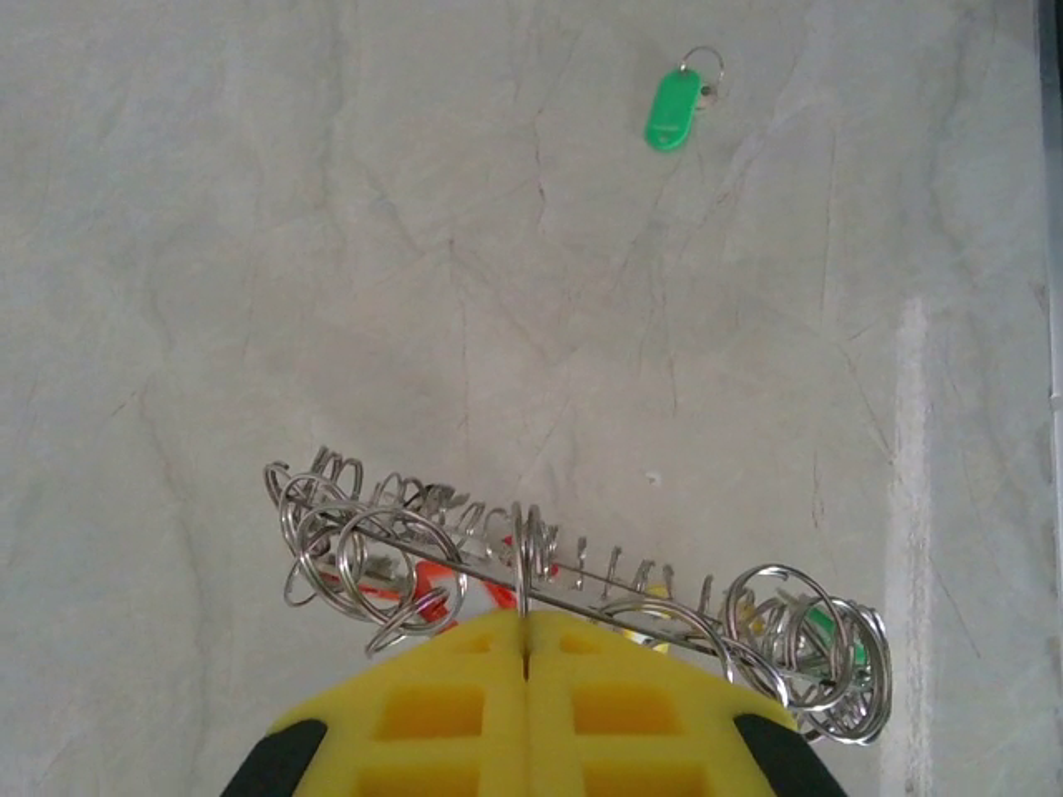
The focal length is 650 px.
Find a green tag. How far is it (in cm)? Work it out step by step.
Location: (676, 98)
Endpoints: (652, 103), (694, 115)
Span in pixels = √((694 − 652)² + (115 − 103)²) = 44 px
Real span ≈ 2.3 cm
Depth = focal length × real span / span in pixels = 650 × 2.3 / 44 = 34.0 cm
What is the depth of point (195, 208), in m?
0.377
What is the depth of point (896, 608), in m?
0.265
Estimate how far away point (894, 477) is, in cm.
27.9
